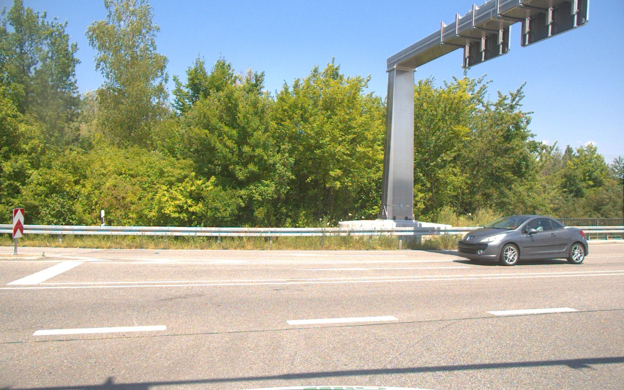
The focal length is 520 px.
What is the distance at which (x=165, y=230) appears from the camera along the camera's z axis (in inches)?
779

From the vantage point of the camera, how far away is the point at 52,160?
22.3 meters

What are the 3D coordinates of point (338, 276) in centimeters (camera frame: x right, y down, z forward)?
(47, 174, 1134)

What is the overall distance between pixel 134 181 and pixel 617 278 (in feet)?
64.3

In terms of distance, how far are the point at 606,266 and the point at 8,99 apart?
87.8ft

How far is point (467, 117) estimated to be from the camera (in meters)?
29.1

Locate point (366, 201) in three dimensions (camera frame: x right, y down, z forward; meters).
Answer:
(2.86, 0.53, 30.44)

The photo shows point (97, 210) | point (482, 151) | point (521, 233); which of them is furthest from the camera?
point (482, 151)

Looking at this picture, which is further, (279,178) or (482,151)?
(482,151)

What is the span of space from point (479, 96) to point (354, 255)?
18.9 metres

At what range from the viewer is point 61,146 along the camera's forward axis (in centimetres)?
2506

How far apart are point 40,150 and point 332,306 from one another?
19.9 m

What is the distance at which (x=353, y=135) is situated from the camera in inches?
928

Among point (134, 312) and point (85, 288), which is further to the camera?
point (85, 288)

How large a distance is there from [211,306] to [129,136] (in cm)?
2643

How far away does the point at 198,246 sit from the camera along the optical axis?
19.8 m

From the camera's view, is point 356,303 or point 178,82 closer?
point 356,303

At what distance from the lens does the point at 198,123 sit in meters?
23.2

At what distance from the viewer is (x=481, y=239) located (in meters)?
15.1

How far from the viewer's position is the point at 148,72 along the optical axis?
101ft

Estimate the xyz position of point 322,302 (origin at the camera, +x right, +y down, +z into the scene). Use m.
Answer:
(0.08, 1.64, 8.19)

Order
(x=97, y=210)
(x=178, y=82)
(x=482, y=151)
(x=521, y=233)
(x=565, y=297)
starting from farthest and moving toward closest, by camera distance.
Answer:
(x=482, y=151) → (x=178, y=82) → (x=97, y=210) → (x=521, y=233) → (x=565, y=297)

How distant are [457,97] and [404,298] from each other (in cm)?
2194
